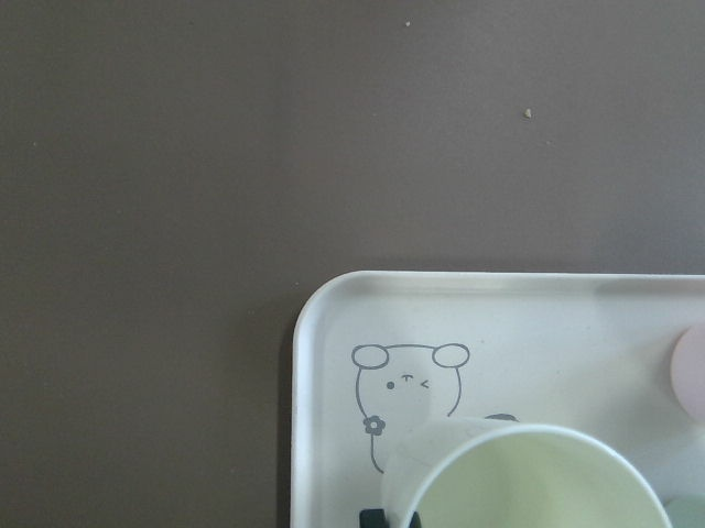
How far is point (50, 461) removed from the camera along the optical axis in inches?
9.08

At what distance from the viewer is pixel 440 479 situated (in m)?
0.228

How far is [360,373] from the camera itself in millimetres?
251

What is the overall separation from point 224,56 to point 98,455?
7.88 inches

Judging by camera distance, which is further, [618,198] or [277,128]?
[618,198]

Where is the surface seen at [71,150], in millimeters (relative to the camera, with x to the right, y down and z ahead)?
(-134, -56, 243)

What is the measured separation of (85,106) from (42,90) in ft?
0.069

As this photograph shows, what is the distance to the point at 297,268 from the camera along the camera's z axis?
0.831ft

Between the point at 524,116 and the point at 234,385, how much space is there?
0.206 metres

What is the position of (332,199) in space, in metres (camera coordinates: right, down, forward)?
(-0.011, -0.034, 0.258)

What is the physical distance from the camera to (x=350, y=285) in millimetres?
248

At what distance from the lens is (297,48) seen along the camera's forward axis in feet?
0.860

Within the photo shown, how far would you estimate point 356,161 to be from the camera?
0.262 m

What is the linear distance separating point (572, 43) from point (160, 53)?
220mm

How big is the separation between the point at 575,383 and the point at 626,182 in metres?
0.114

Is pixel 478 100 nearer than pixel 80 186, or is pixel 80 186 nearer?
pixel 80 186

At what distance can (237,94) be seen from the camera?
0.256 m

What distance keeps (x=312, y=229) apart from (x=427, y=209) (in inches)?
2.39

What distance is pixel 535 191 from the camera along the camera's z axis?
0.274 metres

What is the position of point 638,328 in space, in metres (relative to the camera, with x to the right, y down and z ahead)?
(0.153, 0.033, 0.274)

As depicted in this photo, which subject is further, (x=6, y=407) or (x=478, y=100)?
(x=478, y=100)
